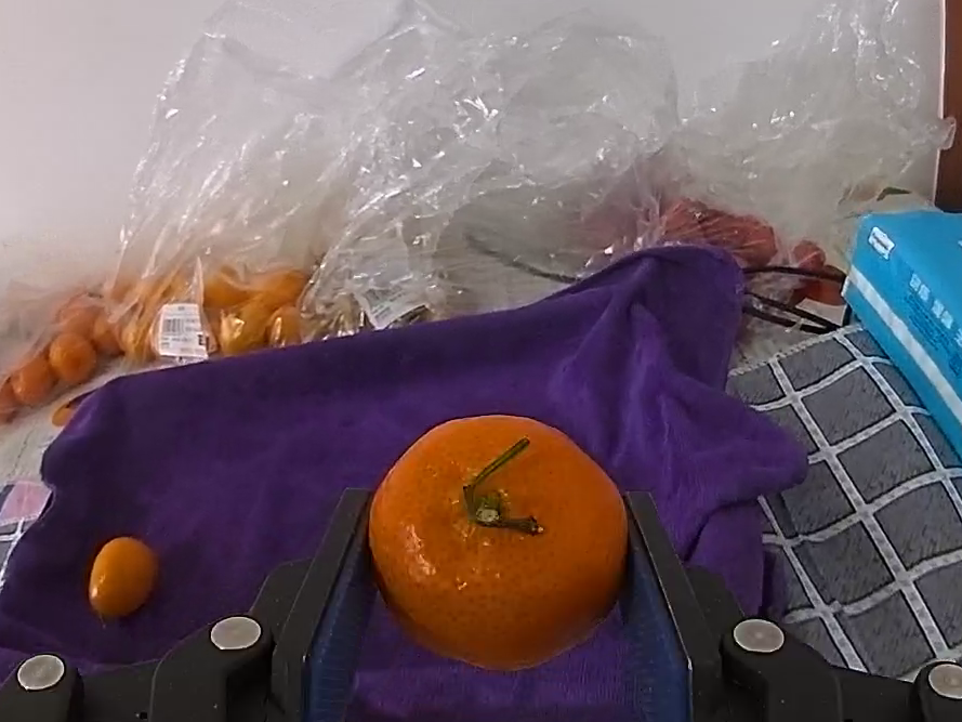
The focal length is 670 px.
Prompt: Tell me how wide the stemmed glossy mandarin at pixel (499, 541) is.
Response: 4.1 cm

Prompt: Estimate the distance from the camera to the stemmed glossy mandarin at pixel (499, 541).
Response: 9.2 cm

